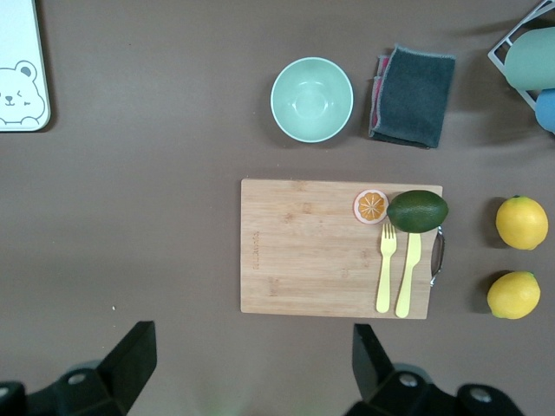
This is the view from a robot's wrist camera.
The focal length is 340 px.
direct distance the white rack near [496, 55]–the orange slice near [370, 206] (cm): 30.0
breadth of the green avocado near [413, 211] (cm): 8.6
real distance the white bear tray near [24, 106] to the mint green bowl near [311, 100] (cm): 47.3
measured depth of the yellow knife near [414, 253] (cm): 55.8
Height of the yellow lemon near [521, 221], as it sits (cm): 5.6
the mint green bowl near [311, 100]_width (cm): 12.1
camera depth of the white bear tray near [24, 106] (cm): 55.0
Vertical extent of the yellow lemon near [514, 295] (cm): 5.6
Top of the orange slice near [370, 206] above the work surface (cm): 1.9
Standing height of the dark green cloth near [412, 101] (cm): 3.9
